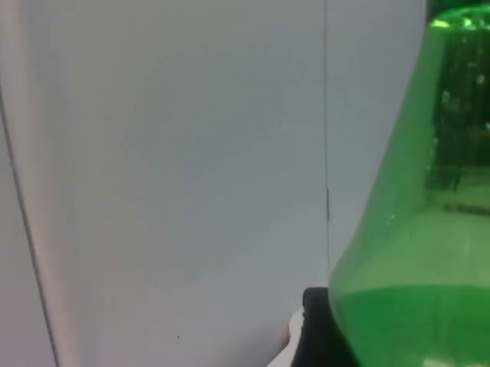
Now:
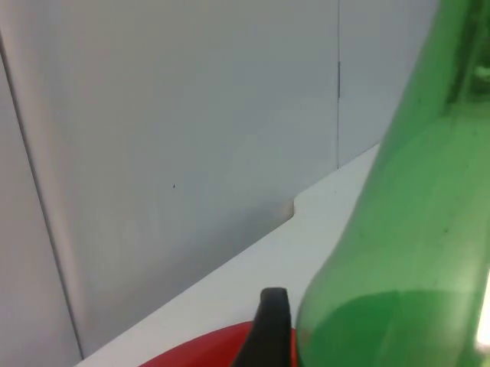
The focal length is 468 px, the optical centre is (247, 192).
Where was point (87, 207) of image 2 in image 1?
out of view
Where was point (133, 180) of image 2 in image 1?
[140, 347]
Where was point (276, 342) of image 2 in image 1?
on the gripper
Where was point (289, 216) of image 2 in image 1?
[285, 341]
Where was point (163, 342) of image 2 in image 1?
out of view
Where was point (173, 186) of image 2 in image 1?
[176, 342]
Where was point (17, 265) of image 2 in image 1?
out of view
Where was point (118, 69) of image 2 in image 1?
[131, 255]
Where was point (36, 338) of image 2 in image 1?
out of view
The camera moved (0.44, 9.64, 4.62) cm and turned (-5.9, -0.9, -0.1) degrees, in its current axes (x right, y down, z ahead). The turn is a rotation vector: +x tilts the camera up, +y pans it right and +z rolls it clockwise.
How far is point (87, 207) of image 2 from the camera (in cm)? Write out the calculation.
Match in image 1: out of view, so can't triangulate
Estimated depth: about 33.2 cm
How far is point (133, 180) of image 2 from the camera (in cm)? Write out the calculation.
Match in image 1: (140, 347)
Lens distortion: small
Corrected for the turn = (140, 347) rotated by (5.9, 0.9, 0.1) degrees = (150, 295)
Parallax in y = 295 - 180 = 115 px
Pixels from centre = 295 - 192 = 103 px
Depth = (focal length * move down - pixels from centre * move ahead) / parallax = (468 * 9.64 - 103 * 4.62) / 115 = (4511.52 - 475.86) / 115 = 4035.66 / 115 = 35.1 cm
